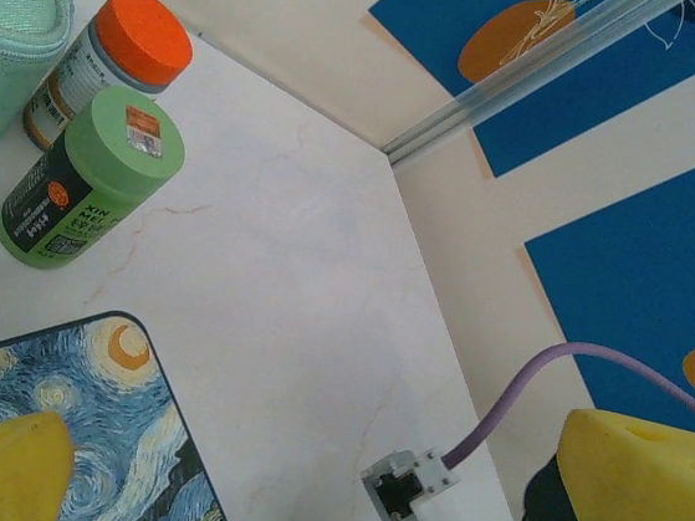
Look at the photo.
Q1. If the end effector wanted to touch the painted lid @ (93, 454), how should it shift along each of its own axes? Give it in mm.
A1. 81 mm left; 75 mm down; 59 mm forward

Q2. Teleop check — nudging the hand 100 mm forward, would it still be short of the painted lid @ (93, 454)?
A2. no

